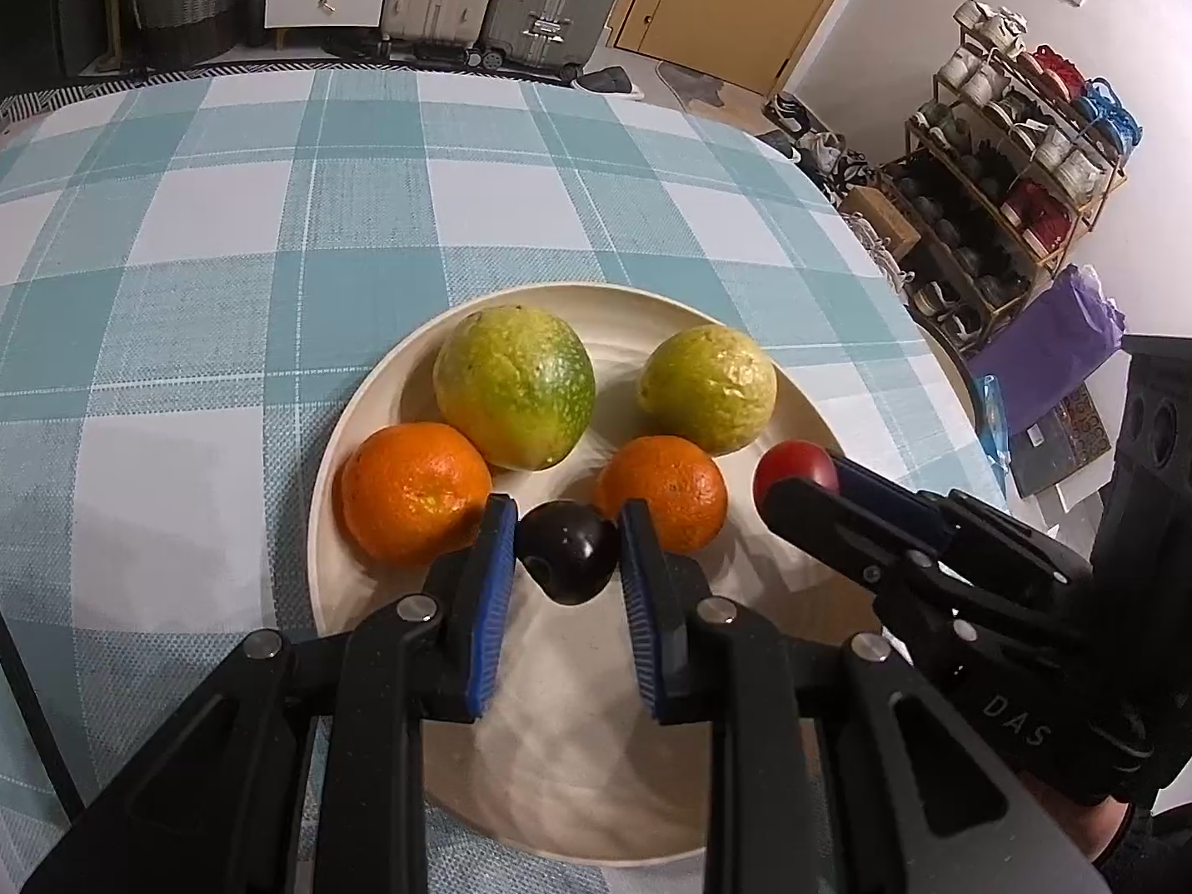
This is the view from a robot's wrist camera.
Am I right that the small dark plum is wider than 1.3 cm? Return a boolean. -> true
which one closer to camera, the paler yellow-green fruit or the cream plate? Use a full sentence. -> In this photo, of the paler yellow-green fruit and the cream plate, the one closer to the camera is the cream plate.
Estimate the distance from the camera to the table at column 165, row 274. I need it in centimeters. Use a full sentence. -> The estimated depth of the table from the camera is 18.6 cm.
How far does the red tomato lie from the point of view of this shot, in centimeters? Use a full sentence. -> The depth at the red tomato is 16.0 cm.
